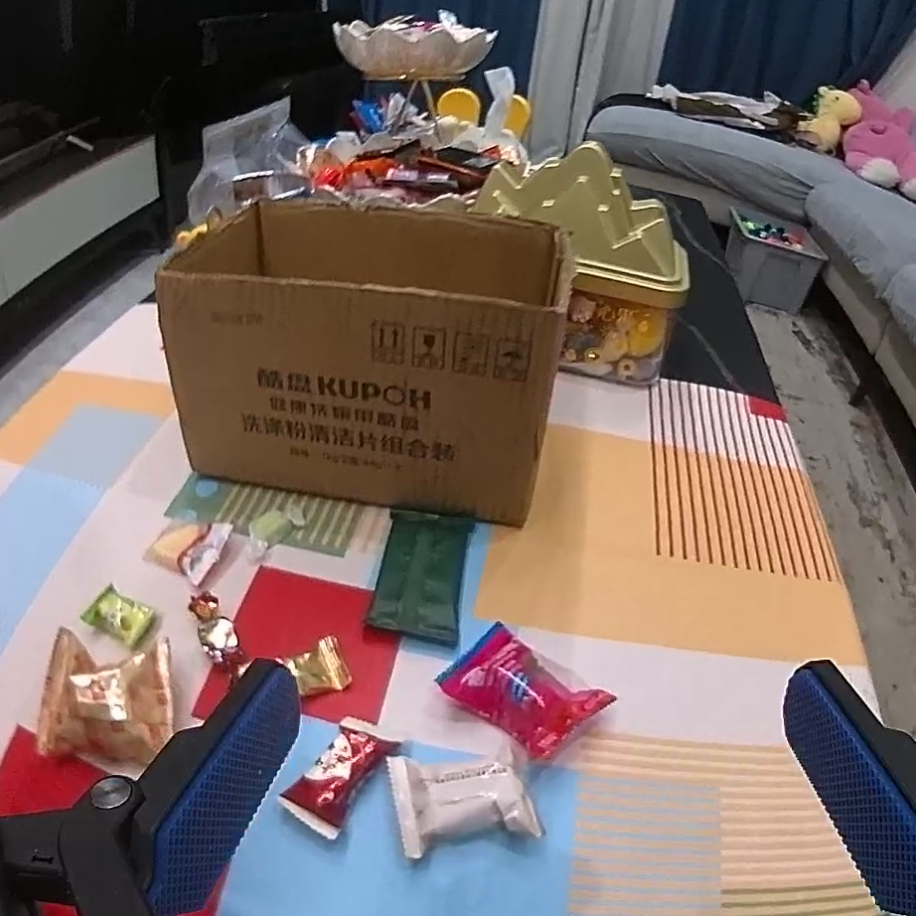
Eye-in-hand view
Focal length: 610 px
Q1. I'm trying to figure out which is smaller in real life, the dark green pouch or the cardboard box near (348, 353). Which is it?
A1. the dark green pouch

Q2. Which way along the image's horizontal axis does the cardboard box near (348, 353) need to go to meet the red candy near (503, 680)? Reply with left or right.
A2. right

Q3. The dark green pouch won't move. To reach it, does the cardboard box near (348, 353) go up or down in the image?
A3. down

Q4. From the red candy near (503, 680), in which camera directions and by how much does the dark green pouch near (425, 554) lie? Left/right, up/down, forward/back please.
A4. 49 mm left, 51 mm up and 72 mm forward

